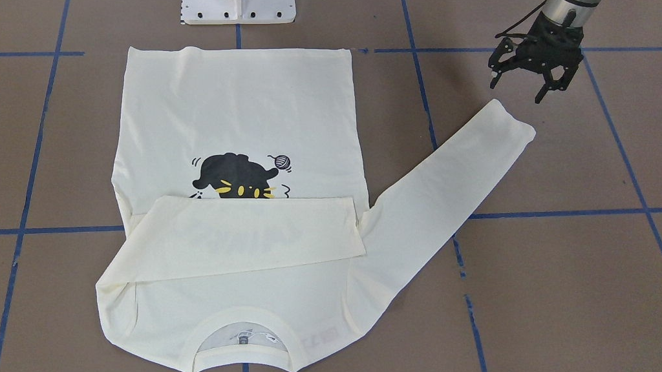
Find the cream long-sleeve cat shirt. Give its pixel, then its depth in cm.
(260, 245), 80.6 cm
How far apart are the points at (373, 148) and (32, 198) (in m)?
0.671
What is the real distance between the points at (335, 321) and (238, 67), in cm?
55.4
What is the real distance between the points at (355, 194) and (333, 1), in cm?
49.5
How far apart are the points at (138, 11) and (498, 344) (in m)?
0.993
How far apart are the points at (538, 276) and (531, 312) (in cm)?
7.1
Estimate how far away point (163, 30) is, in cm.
101.3
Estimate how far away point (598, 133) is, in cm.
95.6
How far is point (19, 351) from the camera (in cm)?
73.0
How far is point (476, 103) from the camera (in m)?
0.969
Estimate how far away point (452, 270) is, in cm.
81.5
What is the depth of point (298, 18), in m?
1.039
